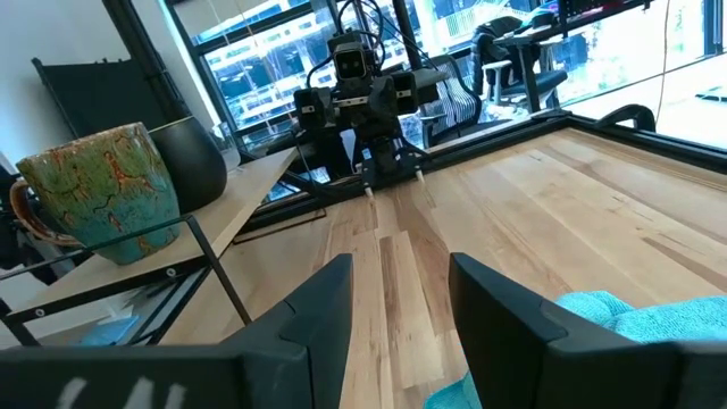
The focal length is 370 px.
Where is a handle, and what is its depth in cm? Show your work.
Position in the image: (28, 219)
Edge pixels: (10, 187), (61, 244)
Size in the image = √((61 − 10)² + (244 − 187)²) = 76 px
True size ≈ 6.5 cm
Depth = focal length × true size / size in the image = 370 × 6.5 / 76 = 31.6 cm
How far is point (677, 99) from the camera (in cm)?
306.8
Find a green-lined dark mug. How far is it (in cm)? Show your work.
Position in the image: (99, 182)
Edge pixels: (17, 215), (165, 166)
Size in the image = √((165 − 17)² + (215 − 166)²) = 156 px
True size ≈ 13.7 cm
Depth = focal length × true size / size in the image = 370 × 13.7 / 156 = 32.5 cm
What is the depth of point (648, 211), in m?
0.400
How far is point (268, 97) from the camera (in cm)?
348.7
